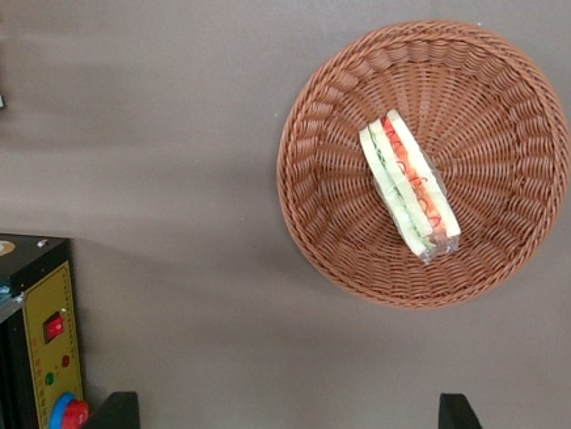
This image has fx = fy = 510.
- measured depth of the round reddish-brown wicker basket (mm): 528
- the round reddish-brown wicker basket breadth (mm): 290
